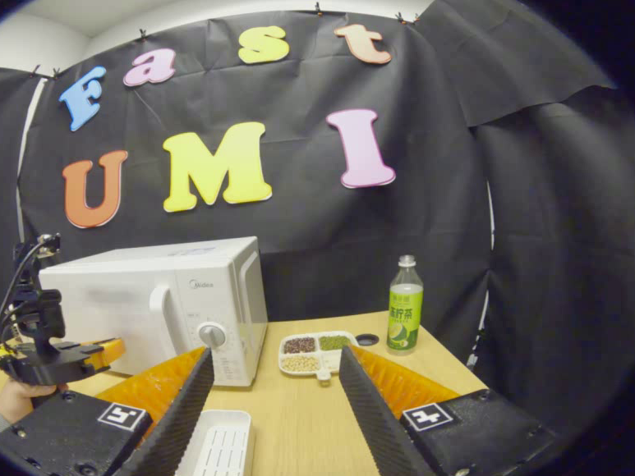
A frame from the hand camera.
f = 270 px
the spot at [316, 437] or the spot at [345, 96] farther away: spot at [345, 96]
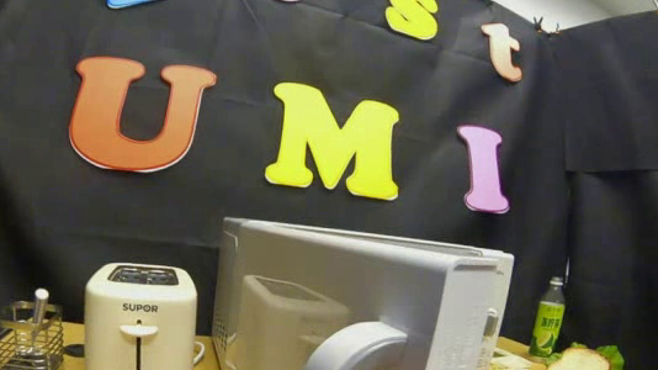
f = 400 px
the spot at [275, 46] or the spot at [579, 112] farther away: spot at [579, 112]
